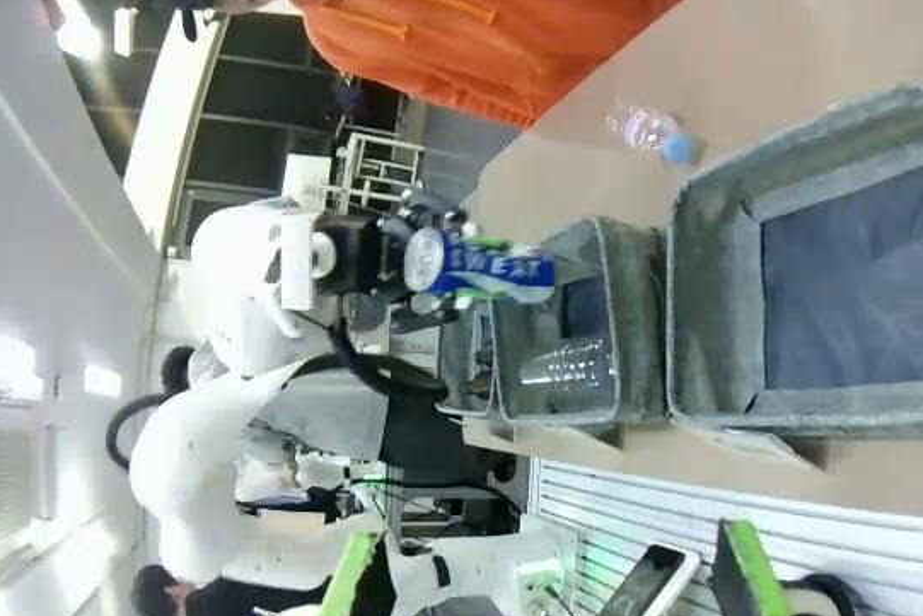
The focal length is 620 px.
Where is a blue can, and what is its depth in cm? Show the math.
Pixel: (444, 261)
Endpoints: (476, 295), (484, 239)
Size in pixels = sqrt((484 - 476)^2 + (295 - 239)^2) = 57 px
True size ≈ 4.8 cm
Depth = focal length * true size / size in pixels = 620 * 4.8 / 57 = 52.2 cm
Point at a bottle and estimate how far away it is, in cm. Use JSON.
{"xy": [649, 130], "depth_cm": 66.8}
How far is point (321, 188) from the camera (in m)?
5.045
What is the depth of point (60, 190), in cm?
253.4
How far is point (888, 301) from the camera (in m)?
0.420
